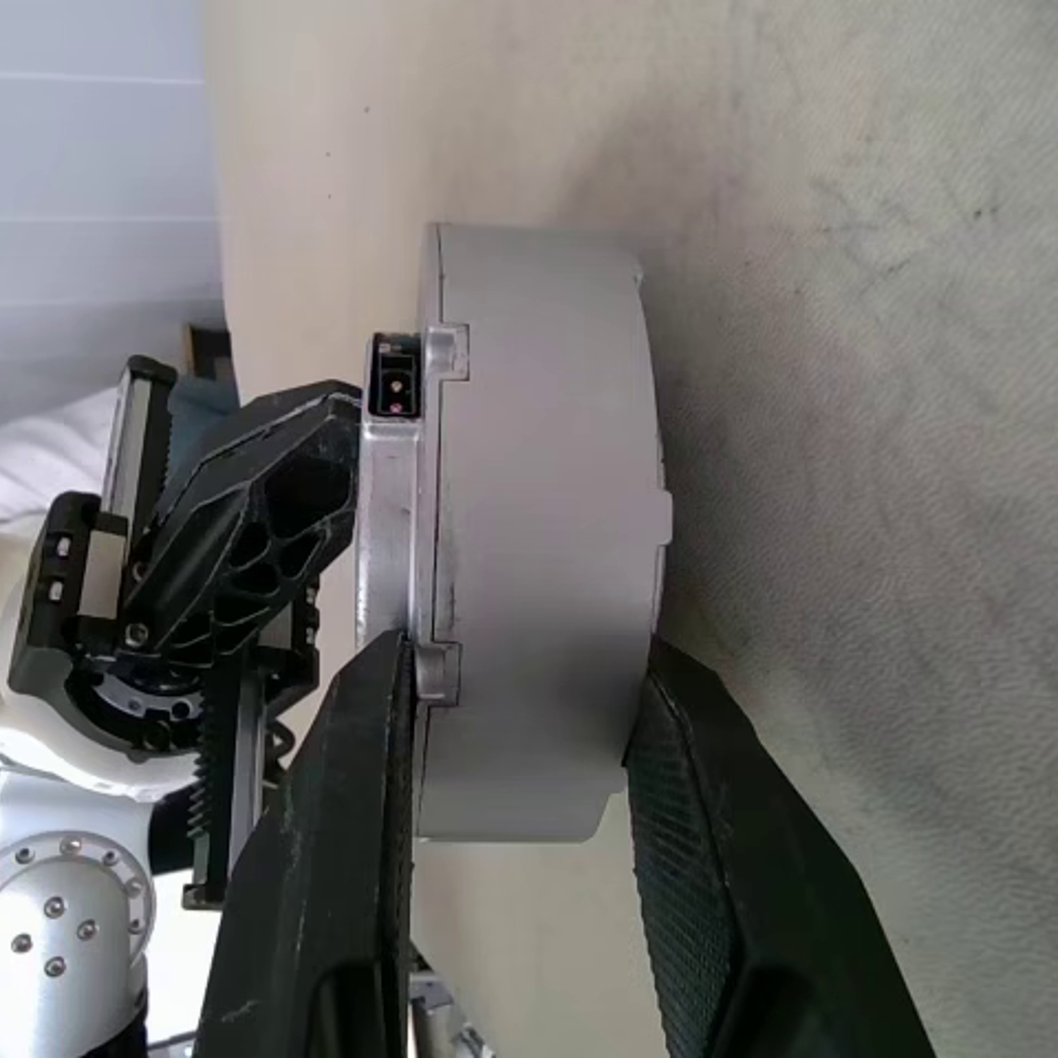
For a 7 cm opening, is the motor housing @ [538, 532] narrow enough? yep
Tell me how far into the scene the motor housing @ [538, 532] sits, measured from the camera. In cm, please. 8.4 cm
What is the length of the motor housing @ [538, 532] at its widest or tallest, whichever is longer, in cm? 7.3 cm
